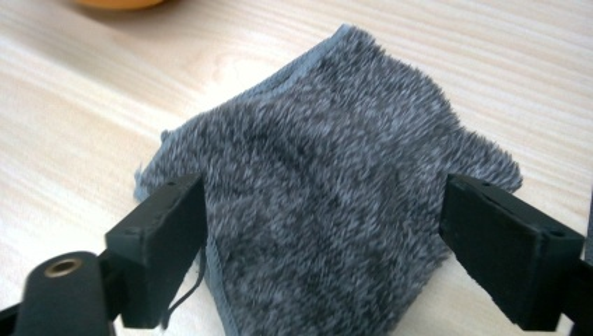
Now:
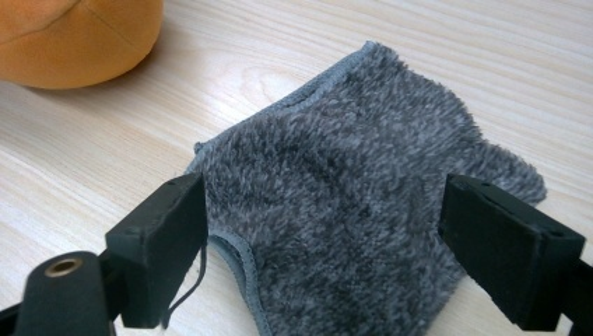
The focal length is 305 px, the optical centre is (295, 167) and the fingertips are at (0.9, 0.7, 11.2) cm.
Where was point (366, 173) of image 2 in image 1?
[336, 162]
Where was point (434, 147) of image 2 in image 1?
[408, 134]
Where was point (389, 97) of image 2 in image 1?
[364, 83]
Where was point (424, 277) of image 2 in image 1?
[395, 269]
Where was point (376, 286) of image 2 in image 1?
[345, 278]
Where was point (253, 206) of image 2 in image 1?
[222, 197]
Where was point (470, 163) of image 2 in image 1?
[446, 150]
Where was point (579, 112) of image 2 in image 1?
[559, 99]
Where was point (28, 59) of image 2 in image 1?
out of view
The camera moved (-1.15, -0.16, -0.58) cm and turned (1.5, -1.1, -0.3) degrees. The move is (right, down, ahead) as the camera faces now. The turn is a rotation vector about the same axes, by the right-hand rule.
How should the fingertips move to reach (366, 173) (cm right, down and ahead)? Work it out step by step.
In image 1: (336, 162)
Lens distortion: small
Without the rotation = (336, 162) rotated by (-1.5, 1.1, 0.3) degrees = (342, 170)
Shift in x = 342 - 366 = -24 px
Pixels from centre = 342 - 295 = 47 px
Depth = (focal length * move right - pixels from centre * move ahead) / shift = (305 * (-1.15) - 47 * (-0.58)) / (-24) = (-350.75 - (-27.26)) / (-24) = -323.49 / (-24) = 13.5 cm
Right of the camera = (x - centre x) * depth / focal length = (366 - 295) * 13.5 / 305 = 3.1 cm
Down from the camera = (y - centre y) * depth / focal length = (173 - 167) * 13.5 / 305 = 0.3 cm
Offset = (right, down, depth) - fingertips = (3.1, 0.3, 13.5) - (0.9, 0.7, 11.2) = (2.2, -0.4, 2.3) cm
If I closed now, would that point be between the fingertips? no
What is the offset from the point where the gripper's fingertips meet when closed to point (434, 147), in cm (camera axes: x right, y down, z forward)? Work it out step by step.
In image 1: (408, 134)
Lens distortion: small
Without the rotation = (408, 134) rotated by (-1.5, 1.1, 0.3) degrees = (415, 142)
Shift in x = 415 - 434 = -19 px
Pixels from centre = 415 - 295 = 120 px
Depth = (focal length * move right - pixels from centre * move ahead) / shift = (305 * (-1.15) - 120 * (-0.58)) / (-19) = (-350.75 - (-69.6)) / (-19) = -281.15 / (-19) = 14.8 cm
Right of the camera = (x - centre x) * depth / focal length = (434 - 295) * 14.8 / 305 = 6.7 cm
Down from the camera = (y - centre y) * depth / focal length = (147 - 167) * 14.8 / 305 = -1.0 cm
Offset = (right, down, depth) - fingertips = (6.7, -1.0, 14.8) - (0.9, 0.7, 11.2) = (5.8, -1.7, 3.6) cm
If I closed now, would that point be between the fingertips? no
